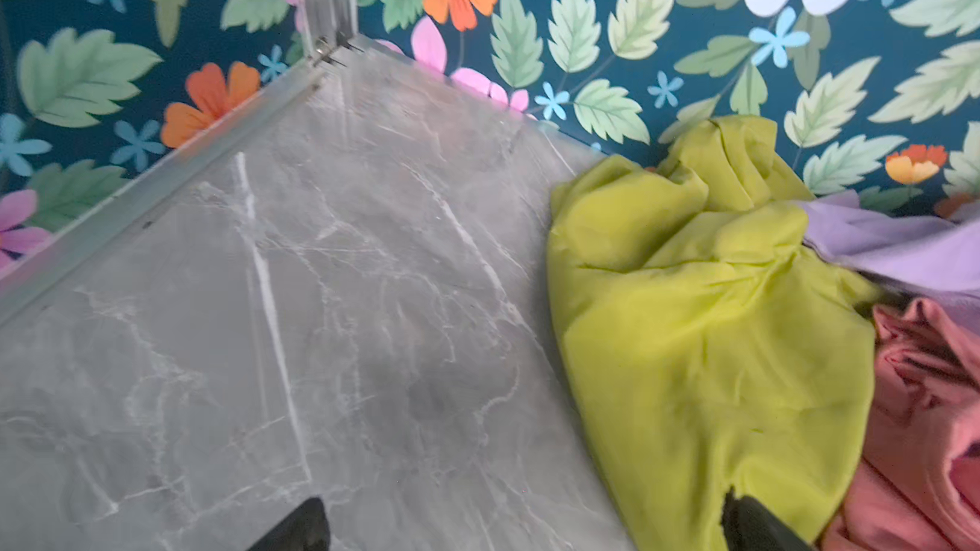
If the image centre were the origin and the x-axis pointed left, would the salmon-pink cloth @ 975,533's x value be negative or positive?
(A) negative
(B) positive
A
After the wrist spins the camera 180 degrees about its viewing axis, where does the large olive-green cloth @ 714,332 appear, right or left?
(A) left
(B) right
A
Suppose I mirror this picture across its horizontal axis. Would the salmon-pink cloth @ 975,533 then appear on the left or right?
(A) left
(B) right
B
